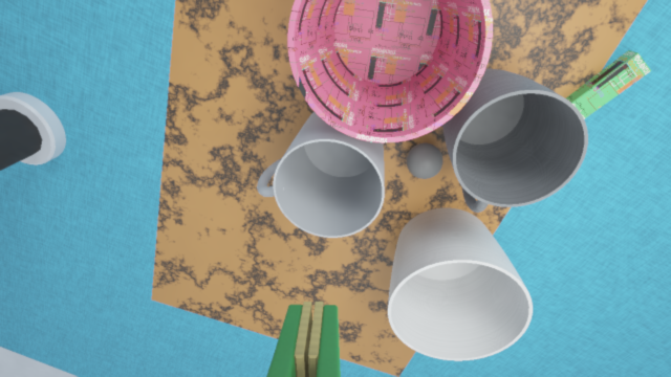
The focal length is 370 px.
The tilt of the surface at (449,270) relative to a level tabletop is 0 deg.
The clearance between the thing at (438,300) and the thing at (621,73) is 13.2 cm.
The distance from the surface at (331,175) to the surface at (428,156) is 11.9 cm.
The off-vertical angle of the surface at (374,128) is 7 deg.
